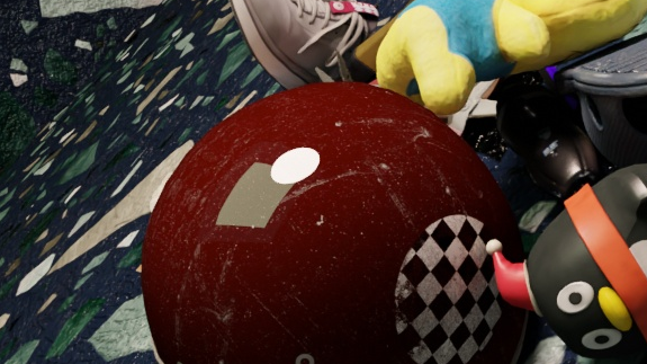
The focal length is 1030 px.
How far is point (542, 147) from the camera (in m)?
0.712
